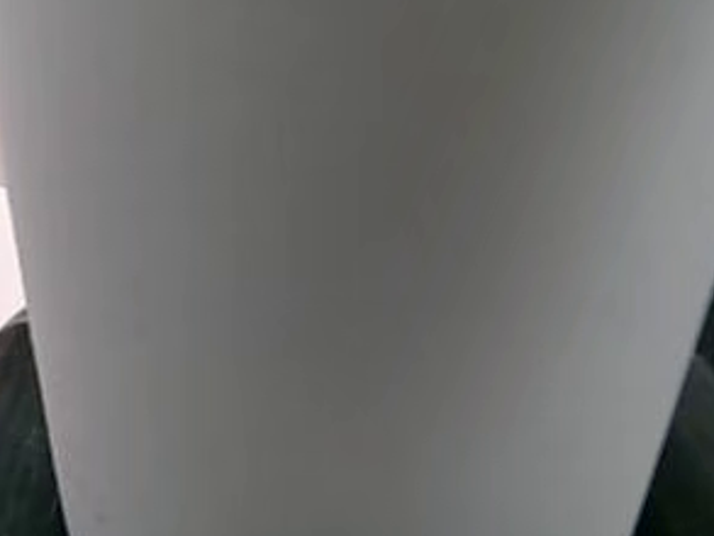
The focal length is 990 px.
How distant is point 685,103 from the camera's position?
0.050m

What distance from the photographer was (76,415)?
0.176 feet

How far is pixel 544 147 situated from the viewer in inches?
1.88

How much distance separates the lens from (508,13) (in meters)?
0.044

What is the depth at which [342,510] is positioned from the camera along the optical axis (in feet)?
0.170

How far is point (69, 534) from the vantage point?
60 millimetres

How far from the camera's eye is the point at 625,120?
0.159 feet

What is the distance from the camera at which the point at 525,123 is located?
0.153 ft
